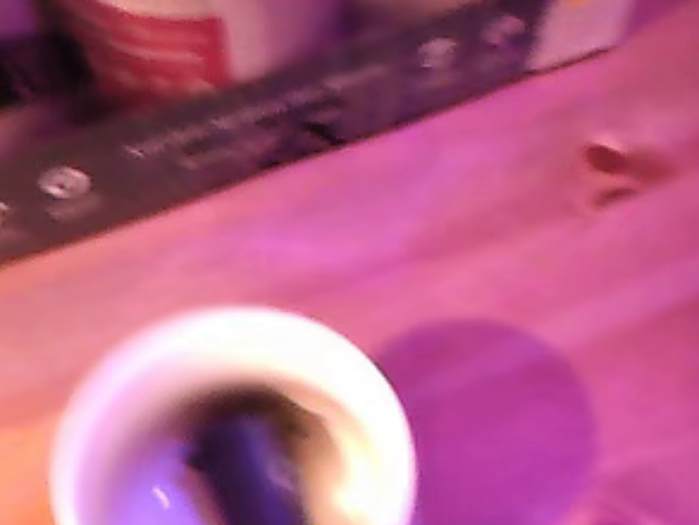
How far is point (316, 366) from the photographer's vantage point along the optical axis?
27.1cm

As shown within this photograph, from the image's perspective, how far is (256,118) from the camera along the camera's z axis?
37.1 cm

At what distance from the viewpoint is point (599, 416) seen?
355 mm

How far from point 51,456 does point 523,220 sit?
18.2 cm

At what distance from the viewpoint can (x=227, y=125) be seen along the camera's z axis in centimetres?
36.7

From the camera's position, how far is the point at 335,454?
0.31 m

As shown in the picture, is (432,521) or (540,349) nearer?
(432,521)

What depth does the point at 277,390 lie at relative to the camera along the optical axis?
11.41 inches

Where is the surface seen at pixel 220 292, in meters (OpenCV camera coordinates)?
(-0.044, 0.010, 0.376)

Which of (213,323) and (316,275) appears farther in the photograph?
(316,275)

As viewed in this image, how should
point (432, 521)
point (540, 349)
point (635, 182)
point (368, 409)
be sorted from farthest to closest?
point (635, 182)
point (540, 349)
point (432, 521)
point (368, 409)

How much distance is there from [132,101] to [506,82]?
0.473 ft

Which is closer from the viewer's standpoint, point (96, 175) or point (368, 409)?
point (368, 409)

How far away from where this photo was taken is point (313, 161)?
1.327 feet

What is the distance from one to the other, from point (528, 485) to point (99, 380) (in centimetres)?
14.9

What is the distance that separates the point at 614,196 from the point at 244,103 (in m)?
0.14

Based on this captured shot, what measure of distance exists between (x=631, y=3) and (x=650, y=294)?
134mm

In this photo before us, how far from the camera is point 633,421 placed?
354 mm

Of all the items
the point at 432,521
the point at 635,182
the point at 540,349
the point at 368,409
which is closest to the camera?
the point at 368,409

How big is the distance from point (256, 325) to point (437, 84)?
0.16 metres

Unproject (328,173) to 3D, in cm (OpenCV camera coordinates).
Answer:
(-0.8, -3.3, 40.2)

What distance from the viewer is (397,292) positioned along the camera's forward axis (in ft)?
1.24

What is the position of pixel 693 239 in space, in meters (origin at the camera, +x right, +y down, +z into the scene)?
(0.125, -0.008, 0.390)
